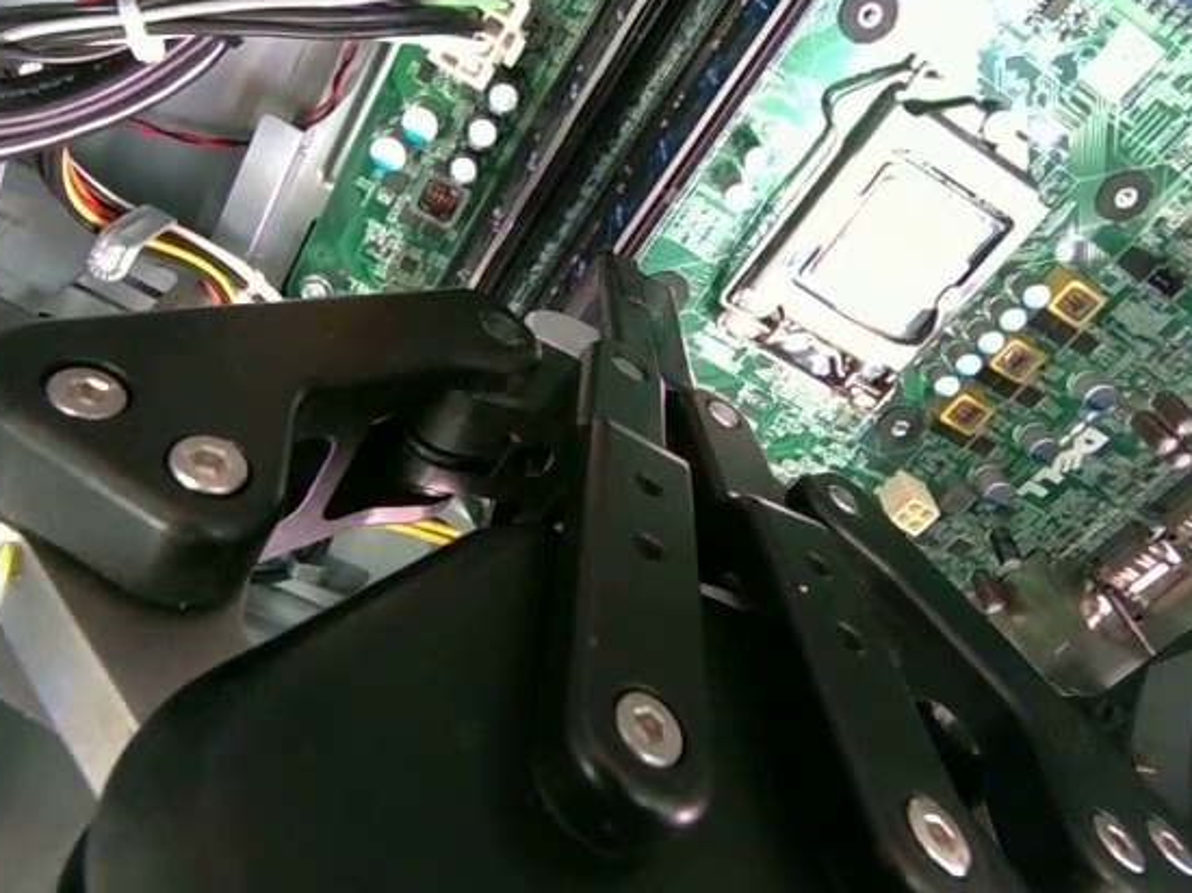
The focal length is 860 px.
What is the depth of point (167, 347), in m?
0.08
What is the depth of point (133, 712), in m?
0.06
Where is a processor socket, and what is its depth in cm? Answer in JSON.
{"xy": [909, 209], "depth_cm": 19.1}
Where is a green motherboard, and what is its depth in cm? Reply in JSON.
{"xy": [956, 243], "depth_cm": 19.5}
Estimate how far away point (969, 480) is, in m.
0.23
